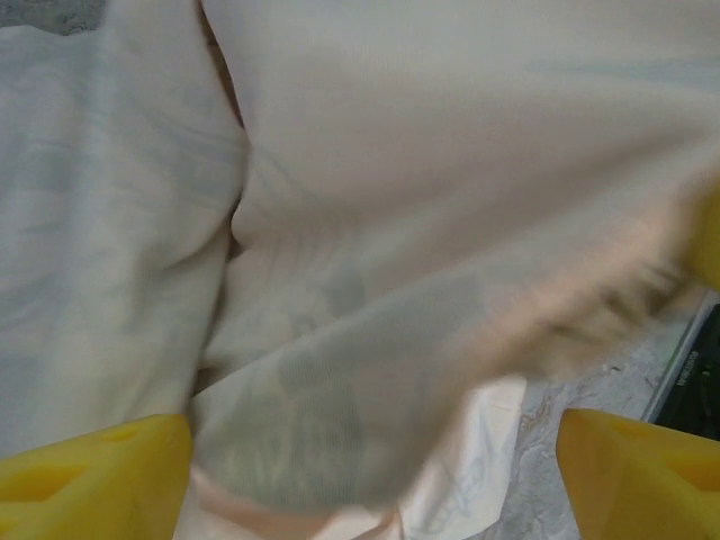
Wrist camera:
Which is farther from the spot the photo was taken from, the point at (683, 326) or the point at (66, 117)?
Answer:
the point at (683, 326)
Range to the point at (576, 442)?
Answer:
around 0.09 m
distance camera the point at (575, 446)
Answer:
around 0.09 m
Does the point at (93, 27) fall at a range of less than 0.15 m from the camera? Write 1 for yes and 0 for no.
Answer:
0
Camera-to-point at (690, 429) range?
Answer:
around 0.36 m
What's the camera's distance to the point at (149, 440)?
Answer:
around 0.08 m
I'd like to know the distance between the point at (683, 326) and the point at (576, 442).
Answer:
around 0.40 m
